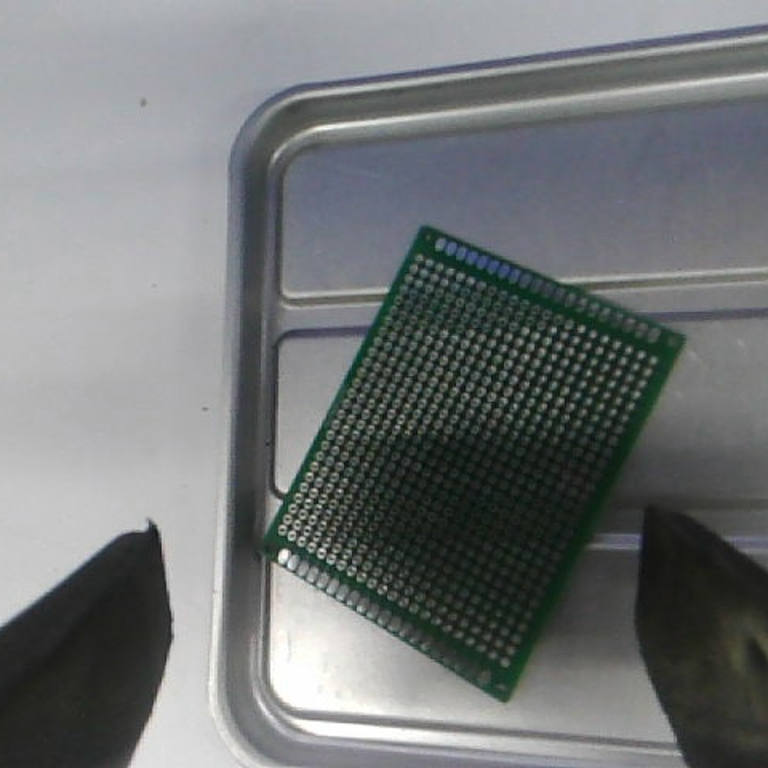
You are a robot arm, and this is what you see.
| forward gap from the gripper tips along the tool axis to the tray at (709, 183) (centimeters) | 6.7 |
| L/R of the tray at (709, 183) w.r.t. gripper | right |
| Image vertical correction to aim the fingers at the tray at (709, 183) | up |
